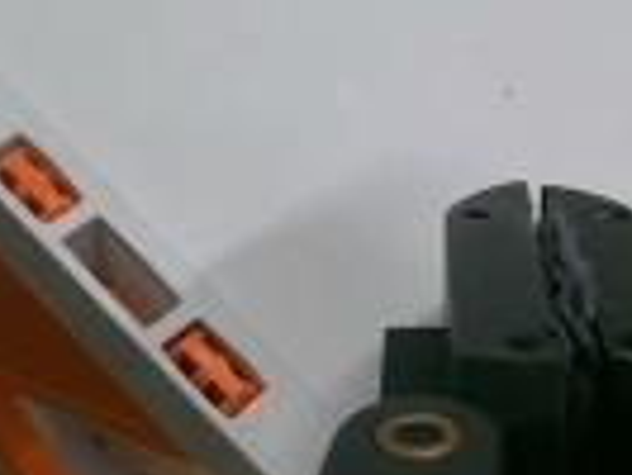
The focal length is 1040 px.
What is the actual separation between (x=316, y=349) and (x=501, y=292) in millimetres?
27

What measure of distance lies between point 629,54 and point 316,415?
68 mm

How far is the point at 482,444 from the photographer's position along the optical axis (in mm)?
70

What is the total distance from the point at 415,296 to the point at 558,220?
0.02m

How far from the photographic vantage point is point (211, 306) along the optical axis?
0.341ft

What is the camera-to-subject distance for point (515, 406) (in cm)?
7.7

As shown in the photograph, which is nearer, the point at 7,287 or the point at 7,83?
the point at 7,83

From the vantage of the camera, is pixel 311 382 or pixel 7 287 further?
pixel 7 287

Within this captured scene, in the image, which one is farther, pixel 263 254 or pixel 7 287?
pixel 7 287

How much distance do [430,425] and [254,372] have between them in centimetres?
3.2

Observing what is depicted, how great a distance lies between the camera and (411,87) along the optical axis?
125 millimetres

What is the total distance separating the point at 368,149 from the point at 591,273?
3.9 cm

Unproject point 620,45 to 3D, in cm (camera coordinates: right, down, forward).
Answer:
(4.1, -2.6, 13.5)

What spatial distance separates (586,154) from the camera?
0.414 feet

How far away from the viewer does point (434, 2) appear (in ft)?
0.43

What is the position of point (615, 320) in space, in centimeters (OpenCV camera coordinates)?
(2.4, 0.7, 8.0)

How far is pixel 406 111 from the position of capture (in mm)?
123

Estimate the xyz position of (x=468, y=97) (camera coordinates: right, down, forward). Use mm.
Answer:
(19, -17, 126)

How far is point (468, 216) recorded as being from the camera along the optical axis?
0.319ft

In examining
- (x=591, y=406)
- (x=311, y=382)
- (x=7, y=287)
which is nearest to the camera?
(x=591, y=406)

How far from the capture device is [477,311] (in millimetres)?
82

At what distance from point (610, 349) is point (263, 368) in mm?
38

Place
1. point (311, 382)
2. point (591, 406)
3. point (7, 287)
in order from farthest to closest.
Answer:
point (7, 287) > point (311, 382) > point (591, 406)
